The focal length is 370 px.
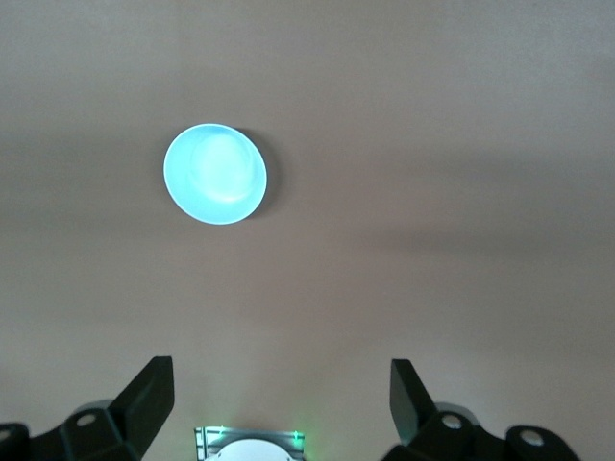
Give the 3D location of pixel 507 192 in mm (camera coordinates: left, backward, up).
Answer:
(-256, -478, 51)

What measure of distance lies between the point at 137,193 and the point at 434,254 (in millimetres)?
408

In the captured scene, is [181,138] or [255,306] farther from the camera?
[255,306]

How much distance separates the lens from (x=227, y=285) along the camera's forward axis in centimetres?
54.0

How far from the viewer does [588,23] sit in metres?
0.402

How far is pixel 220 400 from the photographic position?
2.063ft

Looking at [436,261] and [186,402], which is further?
[186,402]

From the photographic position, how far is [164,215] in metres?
0.499

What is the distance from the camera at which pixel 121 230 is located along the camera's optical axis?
1.670 ft

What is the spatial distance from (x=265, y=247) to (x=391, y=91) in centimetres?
25.6

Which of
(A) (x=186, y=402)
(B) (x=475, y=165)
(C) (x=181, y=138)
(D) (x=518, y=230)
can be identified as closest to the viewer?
(C) (x=181, y=138)

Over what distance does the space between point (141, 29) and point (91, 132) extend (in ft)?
0.457

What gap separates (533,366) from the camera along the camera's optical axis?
0.587m

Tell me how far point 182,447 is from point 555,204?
73.2cm

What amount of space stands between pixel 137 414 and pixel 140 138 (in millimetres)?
413

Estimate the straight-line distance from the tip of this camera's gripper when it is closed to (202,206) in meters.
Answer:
0.345

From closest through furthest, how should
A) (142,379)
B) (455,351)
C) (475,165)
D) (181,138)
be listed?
(142,379)
(181,138)
(475,165)
(455,351)

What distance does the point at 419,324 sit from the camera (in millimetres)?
559

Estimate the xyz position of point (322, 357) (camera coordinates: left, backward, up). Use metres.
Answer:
(-0.020, -0.588, -0.199)

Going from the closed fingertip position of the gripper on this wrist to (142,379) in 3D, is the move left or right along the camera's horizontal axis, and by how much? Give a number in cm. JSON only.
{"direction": "left", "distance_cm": 4.7}

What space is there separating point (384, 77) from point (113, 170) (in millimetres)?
356

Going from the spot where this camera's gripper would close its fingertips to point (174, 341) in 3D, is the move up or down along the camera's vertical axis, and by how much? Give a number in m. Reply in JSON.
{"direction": "down", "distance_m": 0.112}

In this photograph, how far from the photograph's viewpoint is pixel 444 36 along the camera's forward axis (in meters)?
0.409

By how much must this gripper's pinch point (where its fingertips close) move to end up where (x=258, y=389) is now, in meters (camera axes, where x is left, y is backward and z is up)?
(0.074, -0.454, -0.203)

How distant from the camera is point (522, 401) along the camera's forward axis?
61.6cm

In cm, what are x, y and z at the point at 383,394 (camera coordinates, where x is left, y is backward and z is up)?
(-12.3, -61.7, -27.1)
